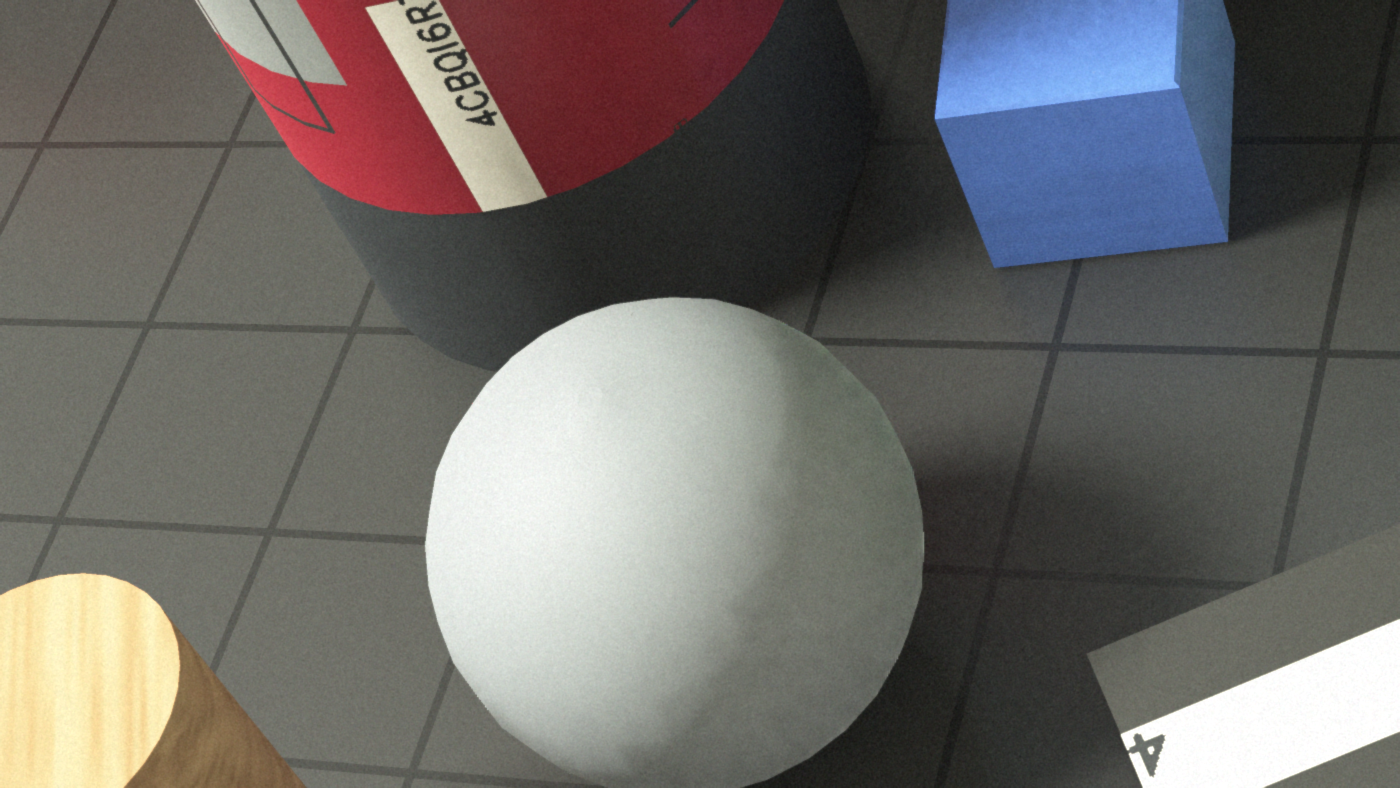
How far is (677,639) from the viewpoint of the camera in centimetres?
39.8

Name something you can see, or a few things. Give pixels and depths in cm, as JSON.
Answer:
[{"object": "ball", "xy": [675, 546], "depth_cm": 39.6}]

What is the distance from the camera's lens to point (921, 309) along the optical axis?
1.594 feet

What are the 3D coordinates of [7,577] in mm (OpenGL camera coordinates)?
(-111, -29, -514)

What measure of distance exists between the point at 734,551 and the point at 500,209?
0.09 m

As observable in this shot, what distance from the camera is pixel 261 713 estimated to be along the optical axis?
0.48 m

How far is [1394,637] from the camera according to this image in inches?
15.89

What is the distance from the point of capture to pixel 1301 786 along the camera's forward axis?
395mm

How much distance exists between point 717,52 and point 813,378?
0.07m

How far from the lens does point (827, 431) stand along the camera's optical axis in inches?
16.04

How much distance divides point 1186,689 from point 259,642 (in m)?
0.15

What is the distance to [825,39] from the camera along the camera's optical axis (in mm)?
494

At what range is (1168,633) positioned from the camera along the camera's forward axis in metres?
0.41

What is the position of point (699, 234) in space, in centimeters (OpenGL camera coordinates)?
(0.0, 2.4, -48.3)

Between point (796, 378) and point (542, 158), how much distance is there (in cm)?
7.1

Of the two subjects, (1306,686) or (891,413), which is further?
(891,413)

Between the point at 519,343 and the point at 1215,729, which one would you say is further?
the point at 519,343
